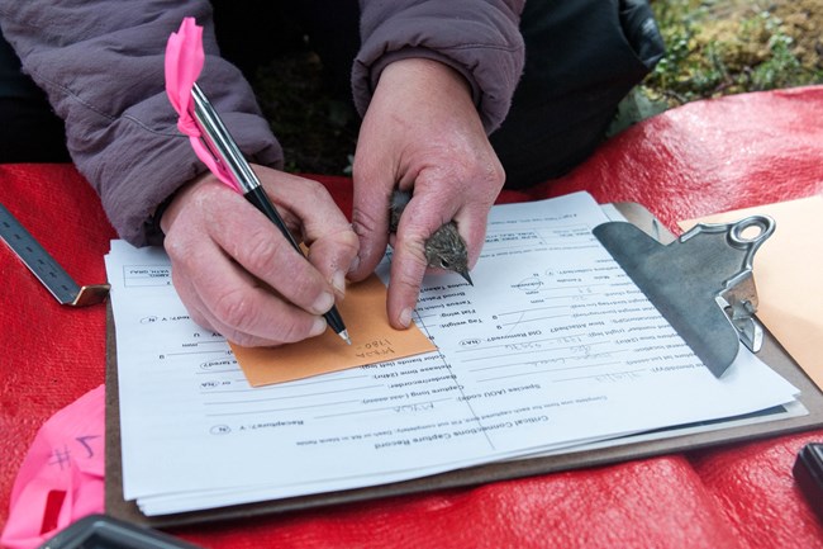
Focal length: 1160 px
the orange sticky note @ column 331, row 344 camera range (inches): 19.5
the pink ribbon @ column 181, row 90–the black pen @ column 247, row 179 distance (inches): 1.8
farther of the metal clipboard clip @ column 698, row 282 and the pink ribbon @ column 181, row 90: metal clipboard clip
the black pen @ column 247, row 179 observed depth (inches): 18.6
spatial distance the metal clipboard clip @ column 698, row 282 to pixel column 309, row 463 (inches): 8.2
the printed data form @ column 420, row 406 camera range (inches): 18.5
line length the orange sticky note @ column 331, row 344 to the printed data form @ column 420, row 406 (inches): 2.0
